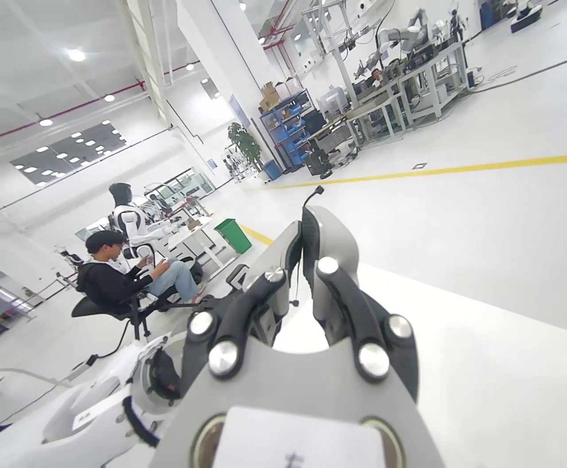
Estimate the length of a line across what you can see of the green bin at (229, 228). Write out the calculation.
Physical size ≈ 49.3 cm
Edges: (222, 222), (248, 248)
Size in the image = √((248 − 222)² + (248 − 222)²) = 37 px
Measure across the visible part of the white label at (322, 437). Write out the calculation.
Physical size ≈ 3.6 cm
Edges: (221, 437), (380, 437)
Size in the image = 380 − 221 = 159 px
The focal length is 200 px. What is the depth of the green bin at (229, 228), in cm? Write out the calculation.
Distance = focal length × physical size / size in the image = 200 × 49.3 / 37 = 266.5 cm
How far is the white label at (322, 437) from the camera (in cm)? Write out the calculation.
Distance = focal length × physical size / size in the image = 200 × 3.6 / 159 = 4.5 cm
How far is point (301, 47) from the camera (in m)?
5.901
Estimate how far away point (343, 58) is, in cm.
390.2
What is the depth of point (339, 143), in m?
4.167
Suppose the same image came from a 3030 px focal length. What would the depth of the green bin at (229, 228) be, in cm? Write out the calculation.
Distance = focal length × physical size / size in the image = 3030 × 49.3 / 37 = 4037.3 cm
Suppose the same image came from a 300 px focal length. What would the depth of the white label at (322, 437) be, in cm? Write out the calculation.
Distance = focal length × physical size / size in the image = 300 × 3.6 / 159 = 6.8 cm
